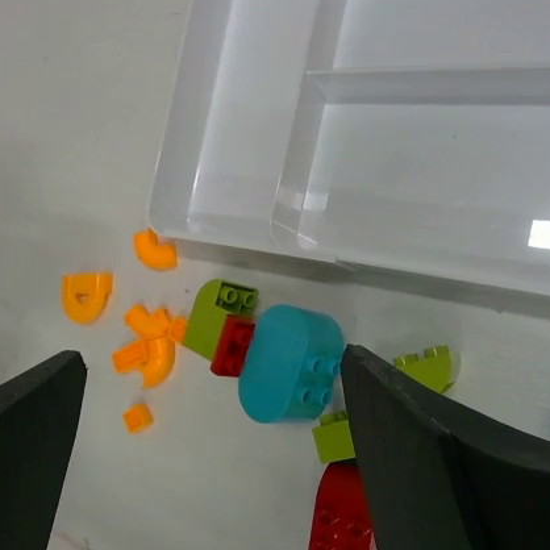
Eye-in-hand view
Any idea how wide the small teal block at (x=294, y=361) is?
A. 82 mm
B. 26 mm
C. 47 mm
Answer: C
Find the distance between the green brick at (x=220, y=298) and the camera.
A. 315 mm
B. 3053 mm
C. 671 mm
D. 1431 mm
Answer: A
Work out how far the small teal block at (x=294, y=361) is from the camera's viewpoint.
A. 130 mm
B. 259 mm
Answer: B
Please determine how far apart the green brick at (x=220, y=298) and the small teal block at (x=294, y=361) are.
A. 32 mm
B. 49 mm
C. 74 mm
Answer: C
